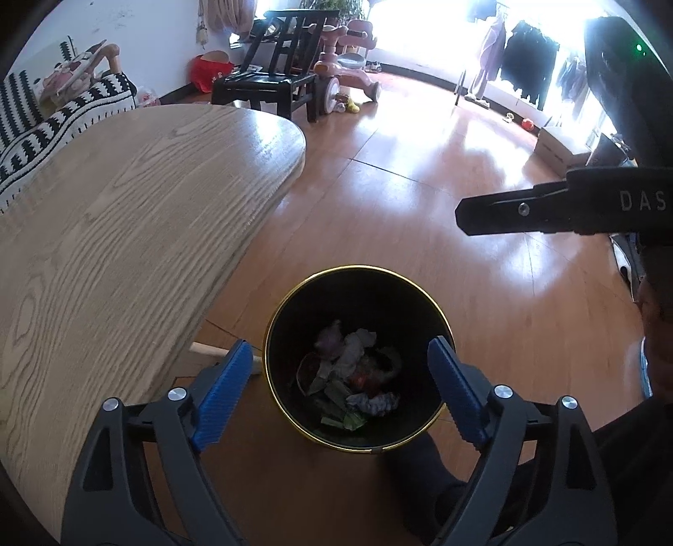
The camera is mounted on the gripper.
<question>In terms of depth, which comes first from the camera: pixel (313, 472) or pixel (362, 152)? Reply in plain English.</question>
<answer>Pixel (313, 472) is closer.</answer>
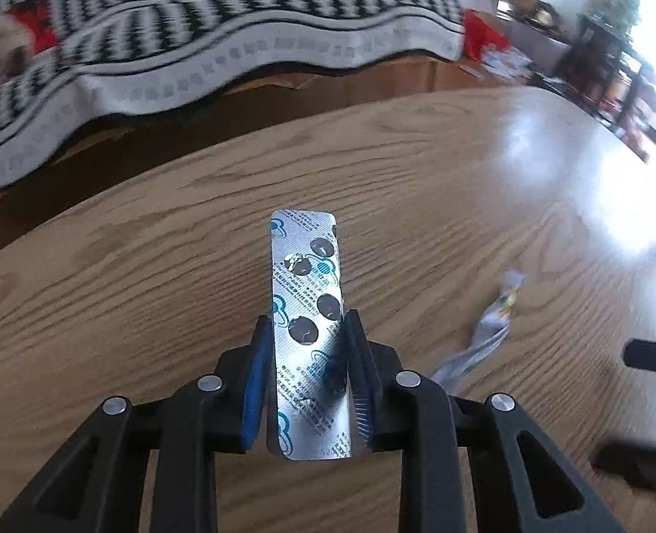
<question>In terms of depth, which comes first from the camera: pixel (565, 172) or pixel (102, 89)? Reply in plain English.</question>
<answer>Pixel (565, 172) is closer.</answer>
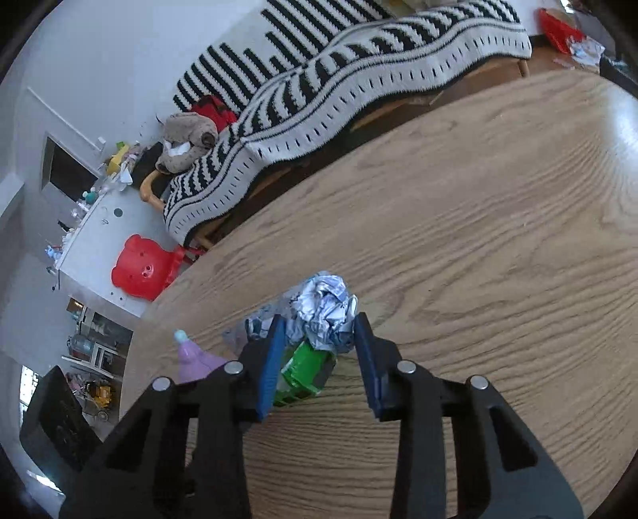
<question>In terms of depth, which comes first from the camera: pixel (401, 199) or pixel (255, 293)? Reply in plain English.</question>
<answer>Pixel (401, 199) is closer.</answer>
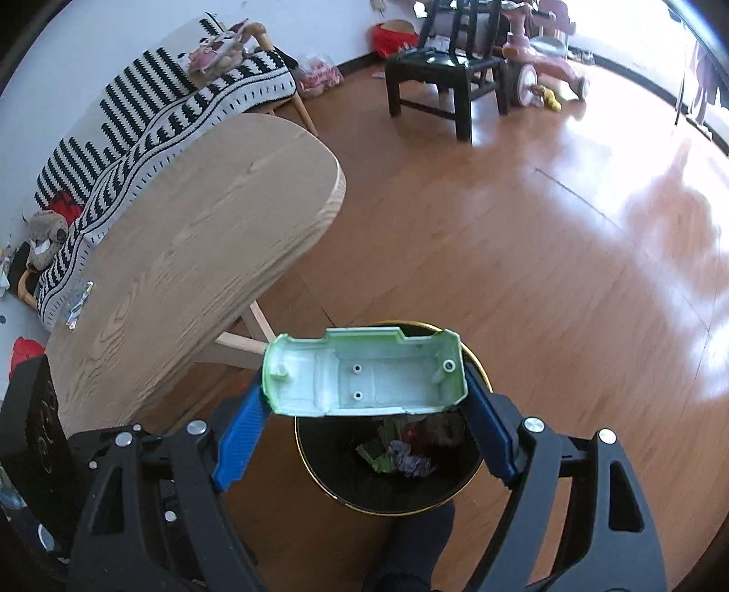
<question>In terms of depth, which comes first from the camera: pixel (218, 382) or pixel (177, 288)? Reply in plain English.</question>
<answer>Pixel (177, 288) is closer.</answer>
